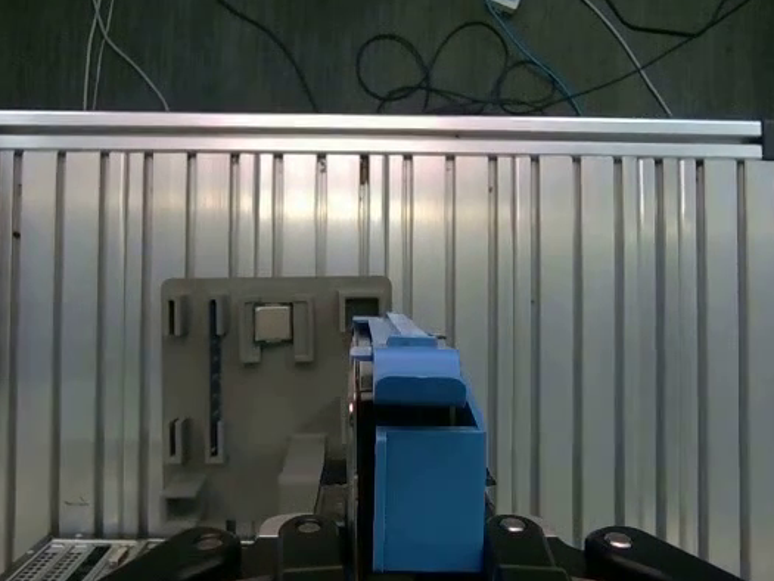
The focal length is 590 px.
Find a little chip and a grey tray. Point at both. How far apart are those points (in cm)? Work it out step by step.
Little chip: pixel (274, 323), depth ≈ 52.0 cm
Grey tray: pixel (190, 390), depth ≈ 52.3 cm
Difference in the image plane ≈ 9.7 cm
Depth difference = 52.3 − 52.0 = 0.3 cm
Total distance = √(difference in the image plane² + depth difference²) = √(9.7² + 0.3²) = 9.7 cm
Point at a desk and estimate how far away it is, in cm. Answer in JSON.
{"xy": [602, 345], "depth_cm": 54.5}
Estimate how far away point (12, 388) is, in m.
0.532
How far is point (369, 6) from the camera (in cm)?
140.4
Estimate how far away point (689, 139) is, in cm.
55.0
